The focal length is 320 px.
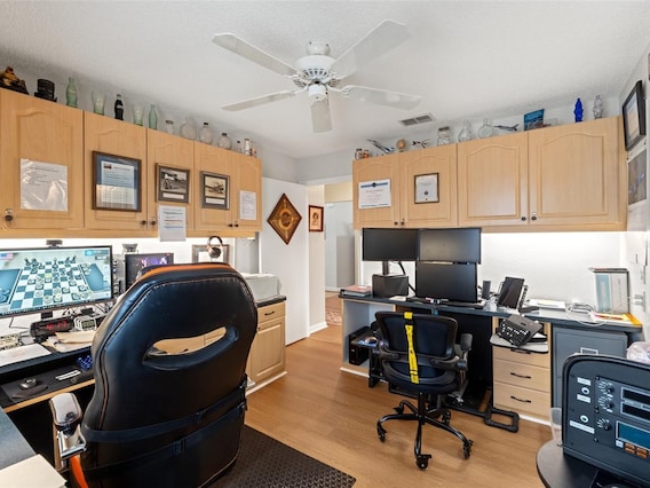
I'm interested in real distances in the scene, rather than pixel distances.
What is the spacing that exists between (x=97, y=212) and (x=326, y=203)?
526cm

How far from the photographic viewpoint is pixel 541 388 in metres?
2.43

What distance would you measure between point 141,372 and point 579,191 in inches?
120

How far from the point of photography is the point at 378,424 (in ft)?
7.52

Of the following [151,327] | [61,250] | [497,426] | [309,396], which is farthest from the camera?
[309,396]

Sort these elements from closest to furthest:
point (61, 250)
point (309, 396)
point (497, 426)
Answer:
point (61, 250)
point (497, 426)
point (309, 396)

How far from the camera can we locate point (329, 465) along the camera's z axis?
2.02 metres

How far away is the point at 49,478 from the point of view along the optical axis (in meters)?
0.73

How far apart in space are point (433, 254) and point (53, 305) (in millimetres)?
2832

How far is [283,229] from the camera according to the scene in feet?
13.3

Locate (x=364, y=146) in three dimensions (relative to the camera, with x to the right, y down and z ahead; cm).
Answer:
(47, -117, 389)

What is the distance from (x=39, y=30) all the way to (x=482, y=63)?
2627 mm

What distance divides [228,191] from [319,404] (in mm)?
2085

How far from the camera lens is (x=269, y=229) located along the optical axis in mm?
3863

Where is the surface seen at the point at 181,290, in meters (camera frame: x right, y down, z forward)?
(-0.41, 0.13, 0.92)

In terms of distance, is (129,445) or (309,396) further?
(309,396)

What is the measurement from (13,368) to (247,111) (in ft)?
7.95

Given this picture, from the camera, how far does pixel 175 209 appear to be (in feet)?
8.67

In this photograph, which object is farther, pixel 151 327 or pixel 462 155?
pixel 462 155

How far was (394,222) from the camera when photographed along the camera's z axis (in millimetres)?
3323

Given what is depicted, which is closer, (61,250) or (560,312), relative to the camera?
(61,250)

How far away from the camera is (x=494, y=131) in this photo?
9.80ft

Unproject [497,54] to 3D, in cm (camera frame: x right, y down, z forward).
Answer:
(107, -118, 204)
